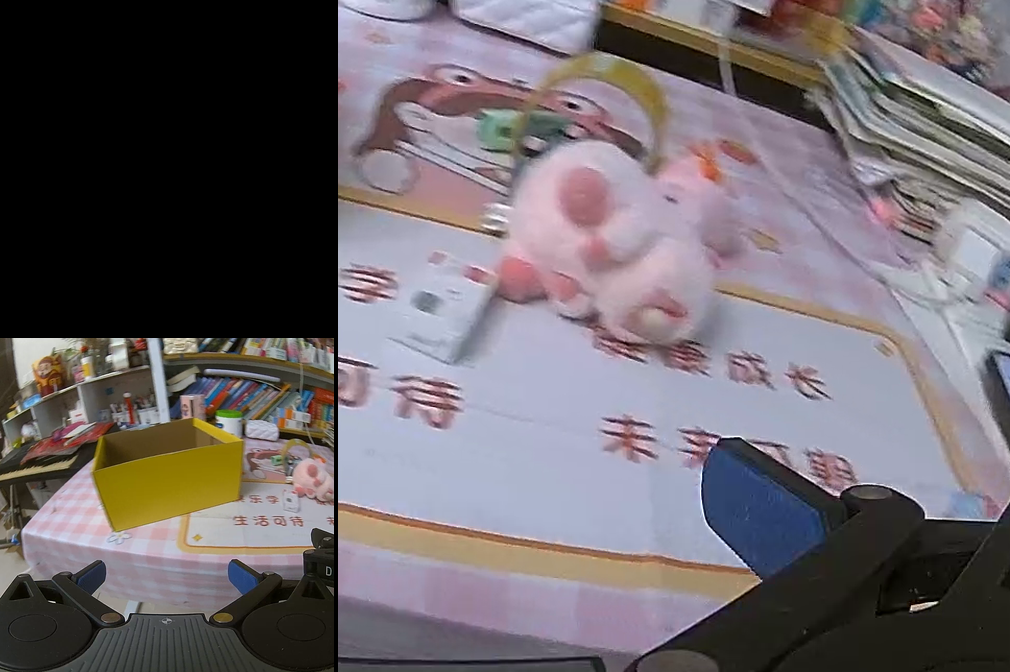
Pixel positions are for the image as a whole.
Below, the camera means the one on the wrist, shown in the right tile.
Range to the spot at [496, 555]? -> roughly 25.8 cm
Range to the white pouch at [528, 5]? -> roughly 60.0 cm
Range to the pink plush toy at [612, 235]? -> roughly 33.6 cm
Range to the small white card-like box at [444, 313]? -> roughly 31.6 cm
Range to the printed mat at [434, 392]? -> roughly 30.1 cm
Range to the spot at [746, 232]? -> roughly 52.4 cm
